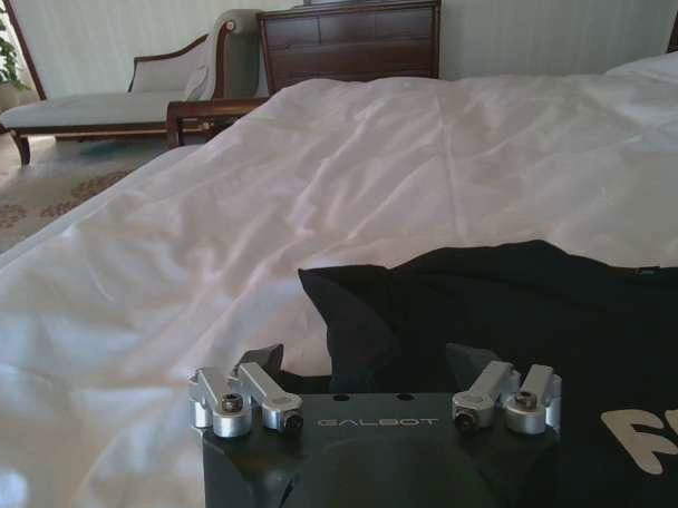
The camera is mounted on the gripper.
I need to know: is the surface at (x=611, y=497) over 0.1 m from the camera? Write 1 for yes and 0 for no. 1
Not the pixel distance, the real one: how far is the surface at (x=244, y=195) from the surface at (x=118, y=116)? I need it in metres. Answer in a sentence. It comes to 2.808 m.
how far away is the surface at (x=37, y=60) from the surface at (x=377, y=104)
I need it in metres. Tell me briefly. approx 3.708 m
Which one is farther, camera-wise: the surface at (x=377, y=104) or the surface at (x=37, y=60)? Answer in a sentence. The surface at (x=37, y=60) is more distant.
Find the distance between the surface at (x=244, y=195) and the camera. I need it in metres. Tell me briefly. Somewhere near 0.617 m.
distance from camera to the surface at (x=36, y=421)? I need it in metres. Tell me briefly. Around 0.292 m.
